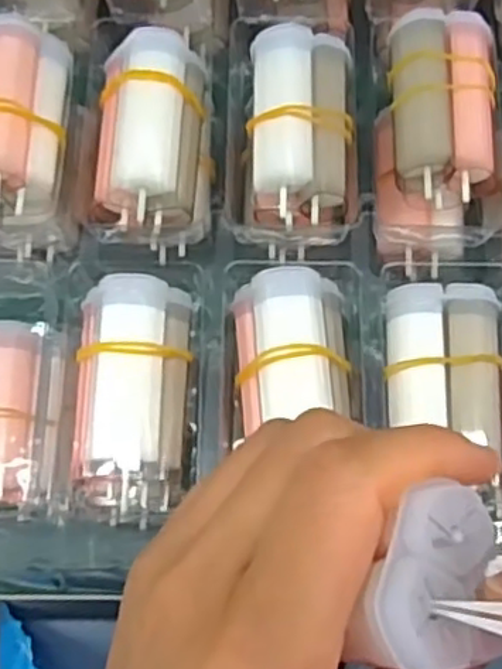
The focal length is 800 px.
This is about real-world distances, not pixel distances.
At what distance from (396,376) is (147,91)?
0.422 ft

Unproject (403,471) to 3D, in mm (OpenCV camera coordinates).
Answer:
(30, 27, 156)

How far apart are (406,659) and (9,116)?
0.22m

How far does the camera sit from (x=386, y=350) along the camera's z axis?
262 millimetres

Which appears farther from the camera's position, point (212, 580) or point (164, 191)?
point (164, 191)

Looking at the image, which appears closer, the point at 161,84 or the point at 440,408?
the point at 440,408

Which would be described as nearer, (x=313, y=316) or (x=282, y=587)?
(x=282, y=587)

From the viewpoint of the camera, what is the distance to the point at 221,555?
16.1 cm

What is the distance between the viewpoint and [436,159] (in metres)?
0.27

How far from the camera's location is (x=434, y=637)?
0.490ft

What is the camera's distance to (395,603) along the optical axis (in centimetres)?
14.8

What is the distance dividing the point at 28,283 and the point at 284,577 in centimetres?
17.9

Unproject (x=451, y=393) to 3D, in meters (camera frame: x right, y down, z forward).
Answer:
(0.062, 0.018, 0.247)

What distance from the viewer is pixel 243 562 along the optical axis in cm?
15.6

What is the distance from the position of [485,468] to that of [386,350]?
9.6 cm

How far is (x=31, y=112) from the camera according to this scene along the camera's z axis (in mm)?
282

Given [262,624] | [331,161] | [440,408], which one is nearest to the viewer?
[262,624]

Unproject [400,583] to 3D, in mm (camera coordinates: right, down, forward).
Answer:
(28, 47, 150)

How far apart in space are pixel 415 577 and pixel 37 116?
211 mm

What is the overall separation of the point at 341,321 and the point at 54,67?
0.14 meters

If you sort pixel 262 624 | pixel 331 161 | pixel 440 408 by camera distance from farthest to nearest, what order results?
pixel 331 161 > pixel 440 408 > pixel 262 624

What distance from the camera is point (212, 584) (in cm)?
15.6

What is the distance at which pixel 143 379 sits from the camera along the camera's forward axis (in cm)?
25.2
